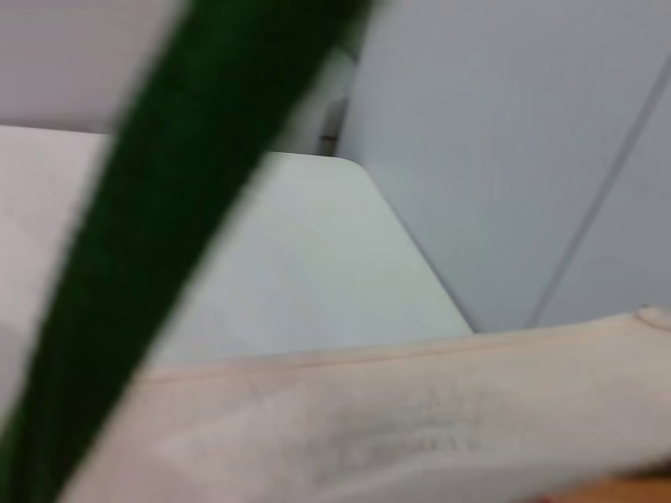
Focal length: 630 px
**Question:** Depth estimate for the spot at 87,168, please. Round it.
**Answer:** 55 centimetres

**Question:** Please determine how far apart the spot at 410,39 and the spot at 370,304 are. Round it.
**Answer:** 27 centimetres

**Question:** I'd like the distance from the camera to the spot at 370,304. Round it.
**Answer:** 51 centimetres

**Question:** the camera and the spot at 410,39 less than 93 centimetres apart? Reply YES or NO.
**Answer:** YES

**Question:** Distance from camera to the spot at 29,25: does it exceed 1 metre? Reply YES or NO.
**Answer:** NO

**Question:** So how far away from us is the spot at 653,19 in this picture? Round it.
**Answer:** 37 centimetres

